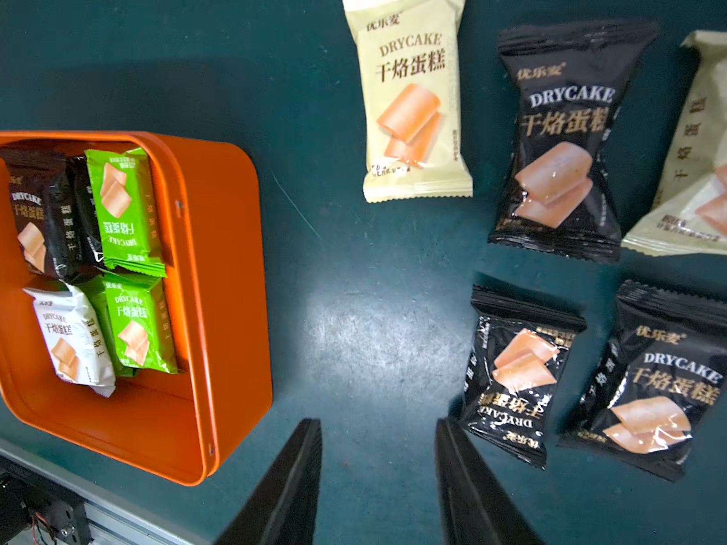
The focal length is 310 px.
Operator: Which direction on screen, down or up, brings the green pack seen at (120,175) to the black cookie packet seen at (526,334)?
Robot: down
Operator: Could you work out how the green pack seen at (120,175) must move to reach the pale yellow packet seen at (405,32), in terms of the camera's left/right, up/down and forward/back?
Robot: 16.8 cm right / 4.4 cm up / 5.2 cm back
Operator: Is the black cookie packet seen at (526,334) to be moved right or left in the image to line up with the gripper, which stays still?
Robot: left
